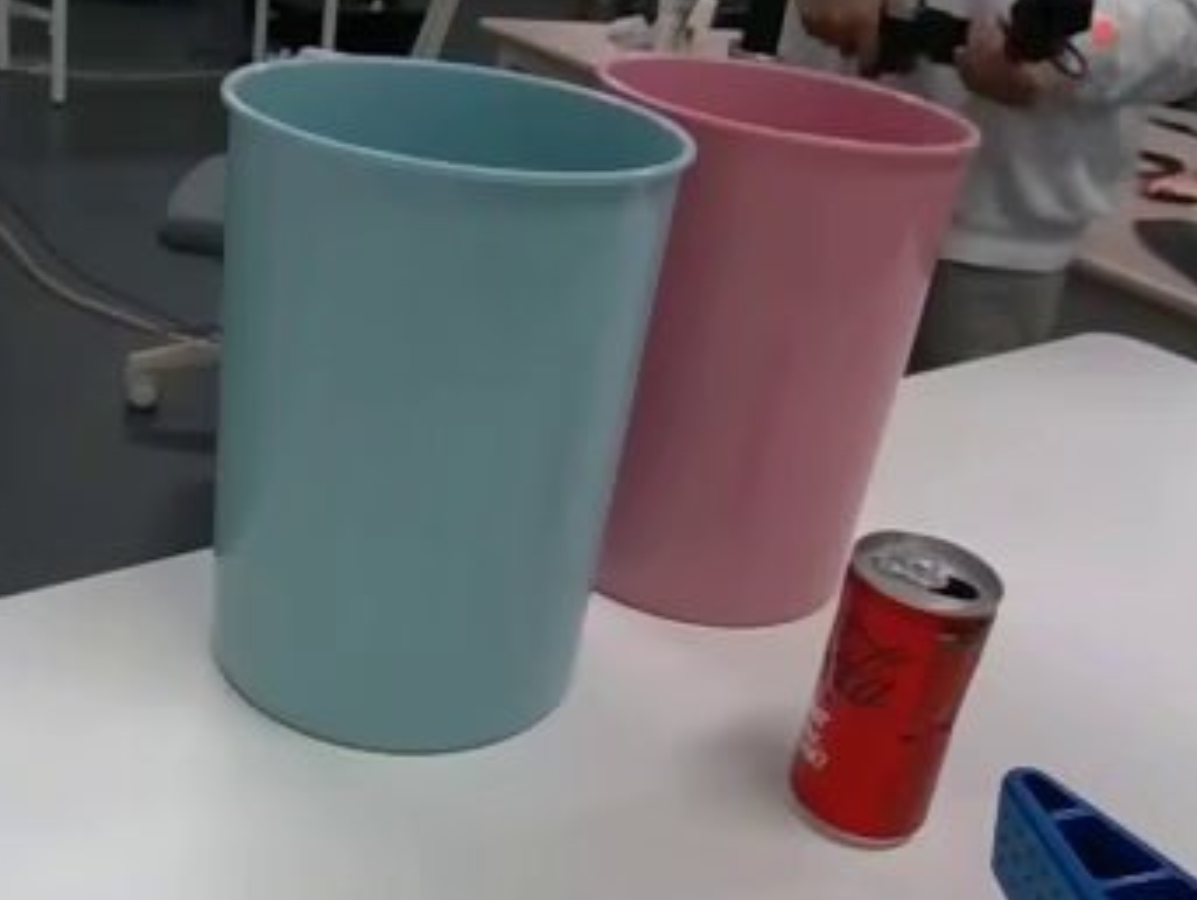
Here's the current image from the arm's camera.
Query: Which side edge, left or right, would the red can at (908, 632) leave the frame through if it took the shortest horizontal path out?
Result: right
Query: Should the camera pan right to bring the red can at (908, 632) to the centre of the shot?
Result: yes
